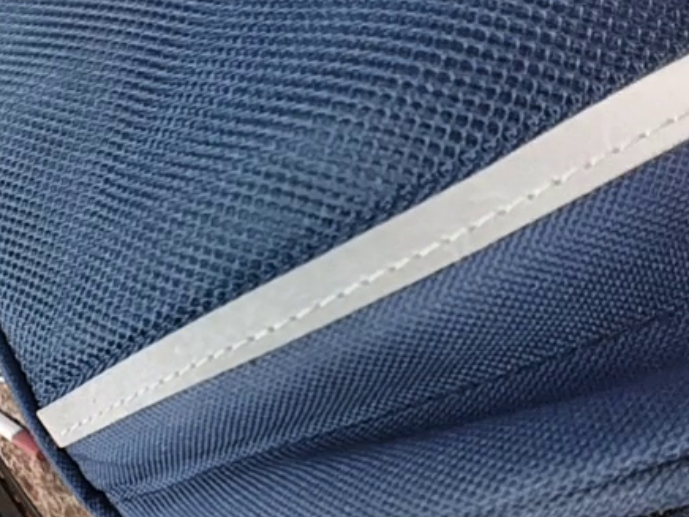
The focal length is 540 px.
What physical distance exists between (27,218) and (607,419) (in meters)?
0.116

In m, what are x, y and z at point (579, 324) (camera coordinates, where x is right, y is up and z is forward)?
(0.036, -0.010, 0.078)

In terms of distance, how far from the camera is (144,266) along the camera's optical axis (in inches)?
3.57

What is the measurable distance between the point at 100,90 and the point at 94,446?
0.071 m

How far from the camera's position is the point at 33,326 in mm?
100

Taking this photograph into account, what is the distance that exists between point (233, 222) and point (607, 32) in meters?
0.064

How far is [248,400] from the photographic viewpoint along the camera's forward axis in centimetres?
8.7

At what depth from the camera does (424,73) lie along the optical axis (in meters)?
0.076

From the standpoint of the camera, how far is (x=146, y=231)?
91mm

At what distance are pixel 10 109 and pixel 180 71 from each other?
1.81 inches

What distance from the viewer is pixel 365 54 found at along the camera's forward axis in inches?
3.12

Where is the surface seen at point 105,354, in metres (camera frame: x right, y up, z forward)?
(-0.045, -0.018, 0.093)

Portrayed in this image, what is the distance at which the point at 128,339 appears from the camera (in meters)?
0.092

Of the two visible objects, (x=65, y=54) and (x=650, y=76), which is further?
(x=65, y=54)

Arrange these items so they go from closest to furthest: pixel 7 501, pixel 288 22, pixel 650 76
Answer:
1. pixel 650 76
2. pixel 288 22
3. pixel 7 501

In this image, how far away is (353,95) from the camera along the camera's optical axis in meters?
0.079

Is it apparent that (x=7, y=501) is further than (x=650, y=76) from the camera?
Yes

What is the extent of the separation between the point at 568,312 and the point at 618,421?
1.9cm

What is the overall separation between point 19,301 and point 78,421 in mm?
30

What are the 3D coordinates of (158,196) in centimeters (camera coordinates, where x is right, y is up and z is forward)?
(-3.3, 1.1, 9.1)

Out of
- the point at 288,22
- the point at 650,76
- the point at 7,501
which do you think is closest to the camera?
the point at 650,76

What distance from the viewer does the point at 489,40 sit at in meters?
0.072

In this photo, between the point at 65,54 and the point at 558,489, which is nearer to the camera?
the point at 558,489
